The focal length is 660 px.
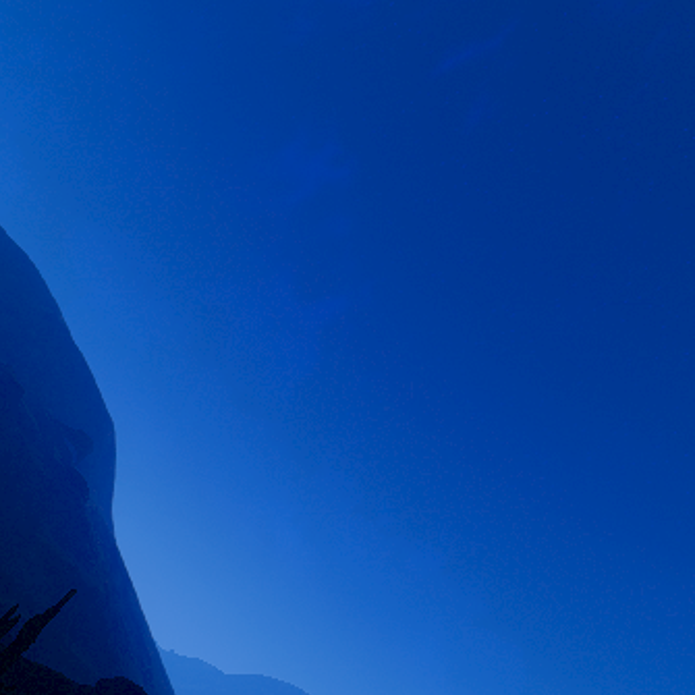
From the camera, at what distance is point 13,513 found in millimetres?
63407

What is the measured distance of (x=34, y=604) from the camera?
184ft

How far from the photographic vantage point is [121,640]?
71.0 metres

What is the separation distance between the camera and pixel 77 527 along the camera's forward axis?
241 ft

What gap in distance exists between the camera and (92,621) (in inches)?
2473

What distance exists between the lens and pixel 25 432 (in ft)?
253

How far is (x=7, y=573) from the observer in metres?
56.7

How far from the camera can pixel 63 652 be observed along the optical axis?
54872 mm
